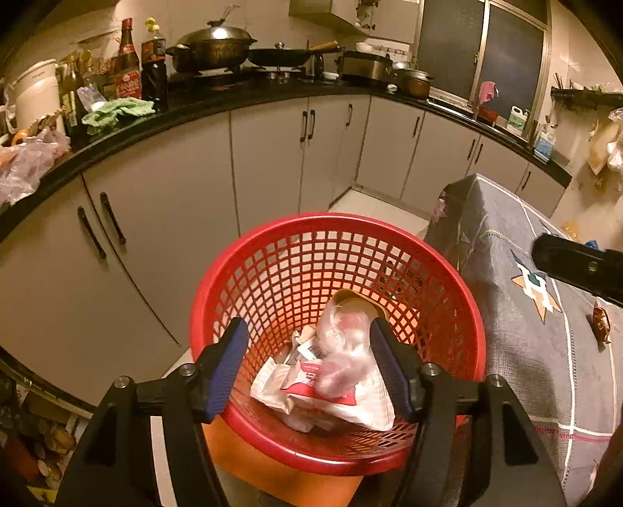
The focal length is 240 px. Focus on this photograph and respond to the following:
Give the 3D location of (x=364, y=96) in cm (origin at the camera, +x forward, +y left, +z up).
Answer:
(116.3, -32.5, 96.9)

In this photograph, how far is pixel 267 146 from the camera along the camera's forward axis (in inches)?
28.08

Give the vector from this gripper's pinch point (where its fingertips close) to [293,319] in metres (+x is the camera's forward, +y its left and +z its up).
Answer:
(0.134, 0.018, -0.033)

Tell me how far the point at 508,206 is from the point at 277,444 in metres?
0.510

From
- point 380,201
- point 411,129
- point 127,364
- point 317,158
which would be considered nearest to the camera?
point 127,364

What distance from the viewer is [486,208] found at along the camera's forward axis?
303mm

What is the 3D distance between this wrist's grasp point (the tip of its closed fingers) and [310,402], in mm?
85

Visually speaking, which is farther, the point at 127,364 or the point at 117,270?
the point at 127,364

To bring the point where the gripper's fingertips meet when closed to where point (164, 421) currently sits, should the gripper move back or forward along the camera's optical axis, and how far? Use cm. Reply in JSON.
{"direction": "back", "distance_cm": 8.3}

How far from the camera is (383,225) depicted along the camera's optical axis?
0.217 meters

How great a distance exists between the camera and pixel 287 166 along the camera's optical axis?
873 millimetres

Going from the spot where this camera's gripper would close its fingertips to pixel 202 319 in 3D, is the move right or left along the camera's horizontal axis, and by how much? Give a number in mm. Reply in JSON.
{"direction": "left", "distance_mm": 67}

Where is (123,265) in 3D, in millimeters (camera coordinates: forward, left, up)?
(433, 432, -15)

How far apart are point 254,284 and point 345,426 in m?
0.160

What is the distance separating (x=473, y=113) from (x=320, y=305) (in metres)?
1.884

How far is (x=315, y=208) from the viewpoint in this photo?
130.7cm

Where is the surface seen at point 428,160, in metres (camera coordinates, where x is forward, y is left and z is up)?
(1.308, -0.766, 0.636)

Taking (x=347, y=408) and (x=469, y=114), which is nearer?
(x=347, y=408)

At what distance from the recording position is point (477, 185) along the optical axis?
38.2 cm

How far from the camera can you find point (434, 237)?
588mm

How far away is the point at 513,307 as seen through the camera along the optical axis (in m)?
0.162

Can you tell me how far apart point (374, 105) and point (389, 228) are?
4.807 feet

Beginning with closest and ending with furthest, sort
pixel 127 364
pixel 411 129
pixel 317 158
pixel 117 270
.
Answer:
pixel 117 270
pixel 127 364
pixel 317 158
pixel 411 129

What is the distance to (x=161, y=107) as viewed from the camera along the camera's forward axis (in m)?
0.399

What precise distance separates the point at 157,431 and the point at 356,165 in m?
1.855

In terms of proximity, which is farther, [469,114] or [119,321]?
[469,114]

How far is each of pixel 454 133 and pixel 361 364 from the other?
1506 mm
